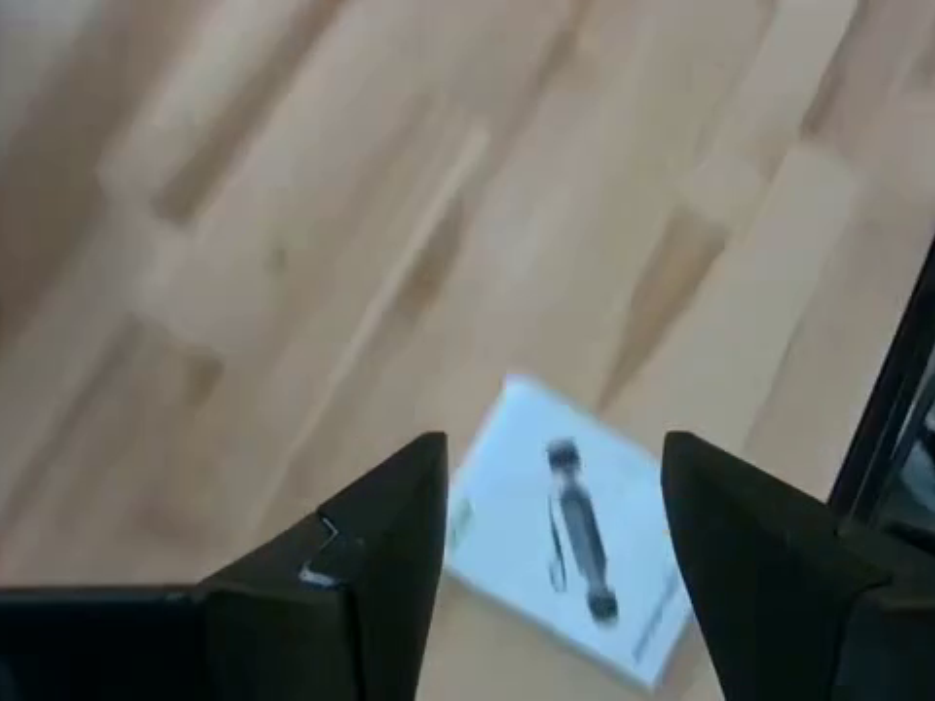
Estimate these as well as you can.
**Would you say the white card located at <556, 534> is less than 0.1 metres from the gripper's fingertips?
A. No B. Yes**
A

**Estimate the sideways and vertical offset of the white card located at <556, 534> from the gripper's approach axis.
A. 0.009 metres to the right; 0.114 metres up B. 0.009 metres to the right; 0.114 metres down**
B

